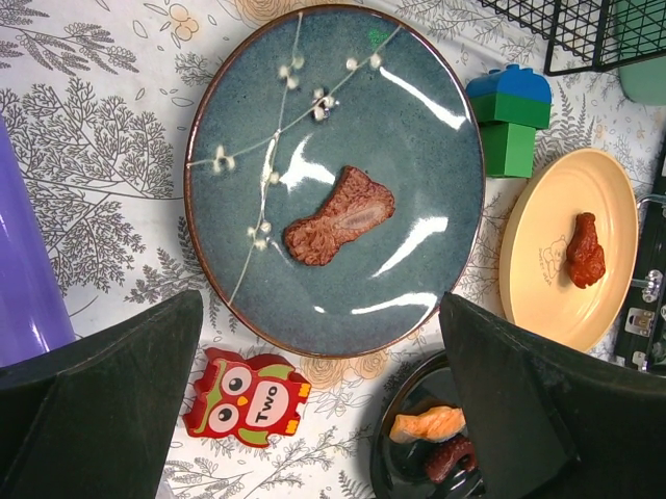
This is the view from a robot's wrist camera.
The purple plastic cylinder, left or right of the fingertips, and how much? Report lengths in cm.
left by 12.7
